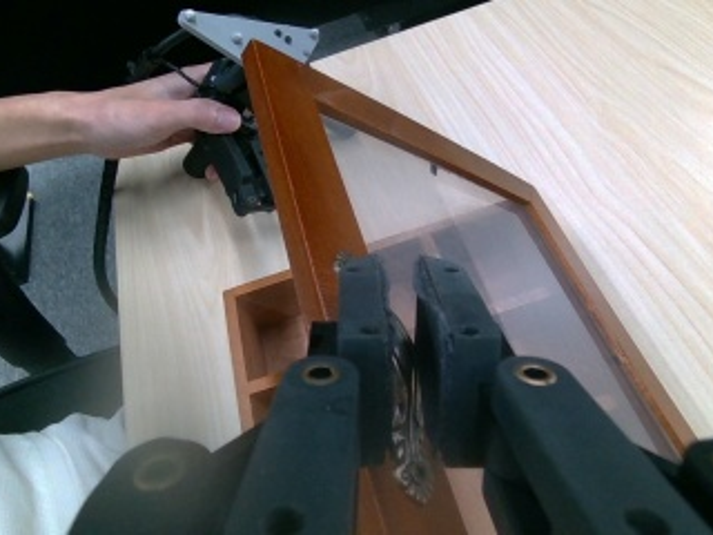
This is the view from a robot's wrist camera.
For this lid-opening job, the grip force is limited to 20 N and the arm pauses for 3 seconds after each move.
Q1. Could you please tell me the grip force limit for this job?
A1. 20 N

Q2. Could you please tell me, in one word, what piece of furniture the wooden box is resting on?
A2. Table

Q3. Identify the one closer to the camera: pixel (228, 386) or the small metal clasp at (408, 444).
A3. The small metal clasp at (408, 444)

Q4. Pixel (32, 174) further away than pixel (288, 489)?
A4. Yes

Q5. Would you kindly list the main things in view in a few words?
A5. Wooden box with clear-paned lid, table, hand, black device, gripper

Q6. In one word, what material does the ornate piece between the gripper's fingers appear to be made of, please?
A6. Metal

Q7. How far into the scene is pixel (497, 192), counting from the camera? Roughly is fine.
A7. 311 mm

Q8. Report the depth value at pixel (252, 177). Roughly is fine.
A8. 330 mm

